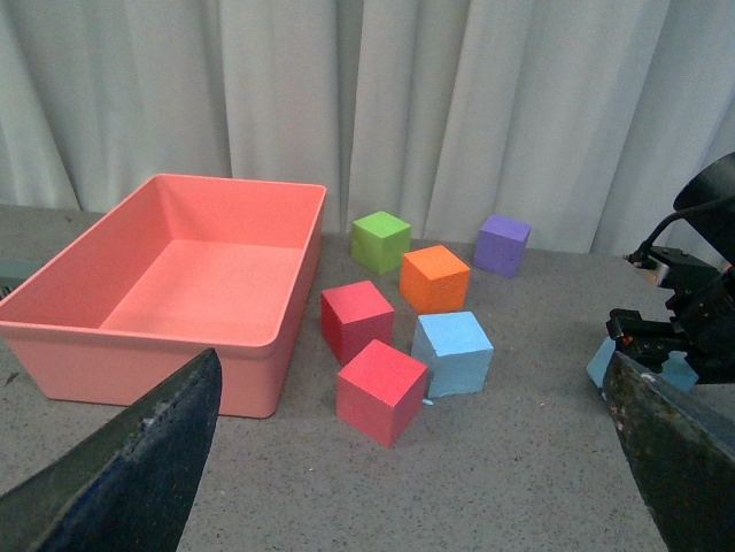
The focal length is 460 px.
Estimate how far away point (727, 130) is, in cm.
63.1
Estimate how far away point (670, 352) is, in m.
0.399
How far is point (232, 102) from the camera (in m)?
0.658
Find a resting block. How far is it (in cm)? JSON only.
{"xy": [453, 345], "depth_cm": 43.9}
